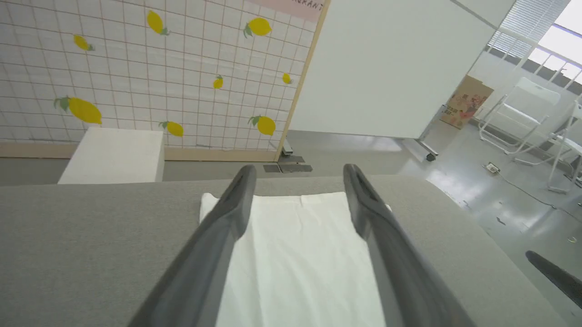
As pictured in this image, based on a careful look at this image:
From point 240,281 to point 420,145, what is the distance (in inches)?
70.61

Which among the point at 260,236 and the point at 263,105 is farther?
the point at 263,105

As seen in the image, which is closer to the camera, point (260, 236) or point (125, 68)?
point (260, 236)

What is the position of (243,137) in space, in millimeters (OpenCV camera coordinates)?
(-183, -72, 893)

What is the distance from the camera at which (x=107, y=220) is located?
0.29 m

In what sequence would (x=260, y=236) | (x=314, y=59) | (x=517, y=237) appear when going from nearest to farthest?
(x=260, y=236), (x=314, y=59), (x=517, y=237)

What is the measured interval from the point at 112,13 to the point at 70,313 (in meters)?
0.64

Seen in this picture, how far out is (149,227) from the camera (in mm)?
301

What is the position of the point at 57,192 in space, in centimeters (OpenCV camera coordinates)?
(-33.2, 5.4, 30.7)

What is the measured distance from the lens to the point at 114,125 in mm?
711

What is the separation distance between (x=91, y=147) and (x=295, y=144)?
85.1cm

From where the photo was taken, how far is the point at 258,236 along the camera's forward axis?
32.8 centimetres

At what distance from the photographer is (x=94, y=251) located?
258 mm

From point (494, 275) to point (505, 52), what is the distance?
9.028 ft

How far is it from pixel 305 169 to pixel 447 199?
591 millimetres

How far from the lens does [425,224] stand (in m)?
0.47

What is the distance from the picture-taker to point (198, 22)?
0.60 meters

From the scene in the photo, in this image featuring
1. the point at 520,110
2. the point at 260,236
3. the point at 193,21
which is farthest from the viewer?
the point at 520,110

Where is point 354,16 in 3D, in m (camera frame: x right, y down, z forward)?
(0.263, -0.560, 0.887)

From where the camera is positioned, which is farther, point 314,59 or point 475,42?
point 475,42

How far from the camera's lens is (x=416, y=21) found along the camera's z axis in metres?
0.99

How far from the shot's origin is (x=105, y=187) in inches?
13.30

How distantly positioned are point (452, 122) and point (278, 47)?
2.35 metres
